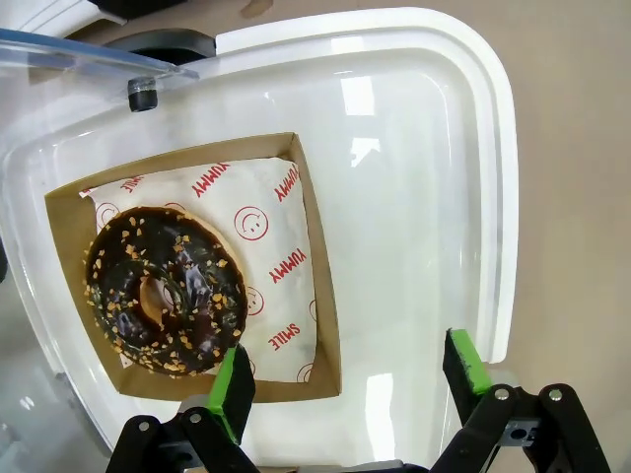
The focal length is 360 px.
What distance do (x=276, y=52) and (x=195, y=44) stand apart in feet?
0.114

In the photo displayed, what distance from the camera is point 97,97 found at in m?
0.143

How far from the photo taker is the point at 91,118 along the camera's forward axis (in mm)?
150

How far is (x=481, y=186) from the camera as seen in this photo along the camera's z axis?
0.149 meters

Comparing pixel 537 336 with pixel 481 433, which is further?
pixel 537 336

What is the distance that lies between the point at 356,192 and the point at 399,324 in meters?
0.077

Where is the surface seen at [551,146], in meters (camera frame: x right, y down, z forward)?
(0.129, -0.052, 0.160)

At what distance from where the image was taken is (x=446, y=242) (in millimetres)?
174

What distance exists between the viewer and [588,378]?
0.204 meters

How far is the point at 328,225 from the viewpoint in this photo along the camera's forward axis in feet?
0.572

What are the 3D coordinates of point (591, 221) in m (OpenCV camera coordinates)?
(0.167, -0.012, 0.170)

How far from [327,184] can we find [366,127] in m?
0.033

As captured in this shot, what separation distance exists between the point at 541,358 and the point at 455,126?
0.543 ft

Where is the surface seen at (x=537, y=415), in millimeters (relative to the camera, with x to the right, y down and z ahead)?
(65, 51, 81)

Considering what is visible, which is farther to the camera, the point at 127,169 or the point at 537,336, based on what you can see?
the point at 537,336

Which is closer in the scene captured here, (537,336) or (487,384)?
(487,384)

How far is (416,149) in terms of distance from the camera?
16.0 centimetres

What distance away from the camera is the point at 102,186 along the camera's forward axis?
17.1 centimetres

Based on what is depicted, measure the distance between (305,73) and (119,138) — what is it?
104mm

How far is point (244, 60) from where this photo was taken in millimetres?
136

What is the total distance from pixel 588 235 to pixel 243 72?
0.692 ft

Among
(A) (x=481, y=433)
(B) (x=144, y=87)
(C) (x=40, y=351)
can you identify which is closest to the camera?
(A) (x=481, y=433)

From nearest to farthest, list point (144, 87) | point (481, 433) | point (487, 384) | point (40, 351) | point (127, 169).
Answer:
point (481, 433)
point (487, 384)
point (144, 87)
point (127, 169)
point (40, 351)
